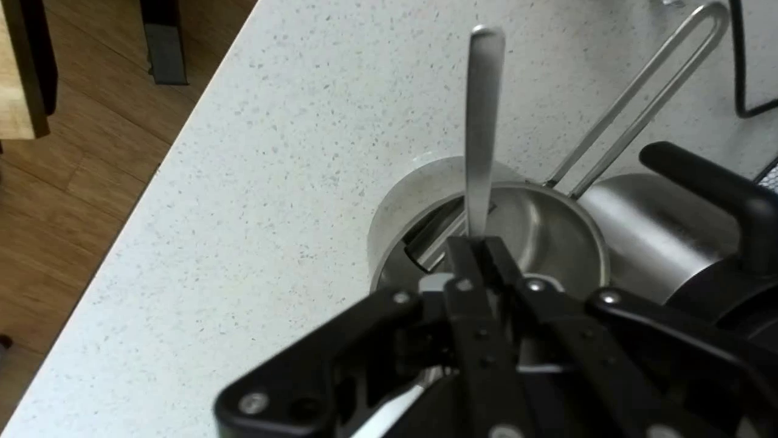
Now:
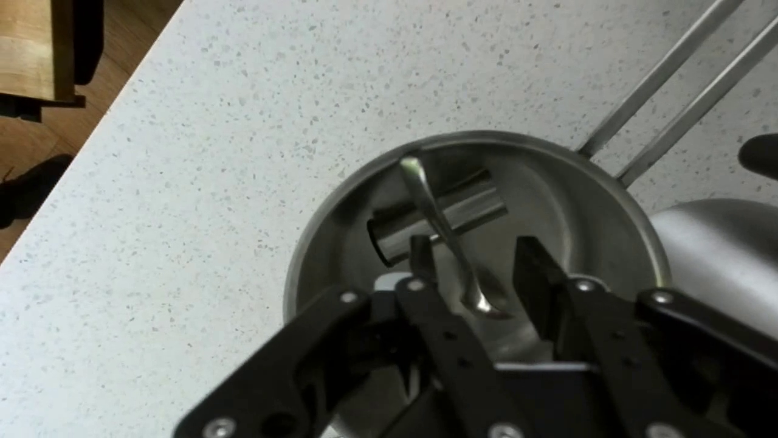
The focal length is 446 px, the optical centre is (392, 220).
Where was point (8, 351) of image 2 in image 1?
[94, 375]
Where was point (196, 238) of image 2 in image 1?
[248, 259]
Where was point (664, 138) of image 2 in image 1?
[598, 168]
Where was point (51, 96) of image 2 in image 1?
[31, 136]
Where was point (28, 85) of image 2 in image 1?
[5, 128]
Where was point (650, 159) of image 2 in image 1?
[590, 181]
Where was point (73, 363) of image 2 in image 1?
[155, 373]
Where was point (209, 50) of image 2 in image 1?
[242, 113]
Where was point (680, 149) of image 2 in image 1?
[598, 142]
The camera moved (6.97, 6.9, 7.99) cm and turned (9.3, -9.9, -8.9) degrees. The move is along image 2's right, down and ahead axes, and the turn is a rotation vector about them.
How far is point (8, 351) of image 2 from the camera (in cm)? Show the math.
Same point in image 1: (94, 375)
Lens distortion: small
Corrected for the turn = (94, 375) rotated by (-9.3, 9.9, 8.9) degrees = (157, 399)
Shift in x = 157 − 8 = 149 px
Pixels from centre = 157 − 392 = -235 px
Depth = (focal length × move right − pixels from centre × move ahead) ÷ shift = (446 × 6.97 − (-235) × 7.99) ÷ 149 = (3108.62 − (-1877.65)) ÷ 149 = 4986.27 ÷ 149 = 33.5 cm
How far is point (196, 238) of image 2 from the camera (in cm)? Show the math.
Same point in image 1: (248, 259)
Lens distortion: small
Corrected for the turn = (248, 259) rotated by (-9.3, 9.9, 8.9) degrees = (317, 314)
Shift in x = 317 − 196 = 121 px
Pixels from centre = 317 − 392 = -75 px
Depth = (focal length × move right − pixels from centre × move ahead) ÷ shift = (446 × 6.97 − (-75) × 7.99) ÷ 121 = (3108.62 − (-599.25)) ÷ 121 = 3707.87 ÷ 121 = 30.6 cm
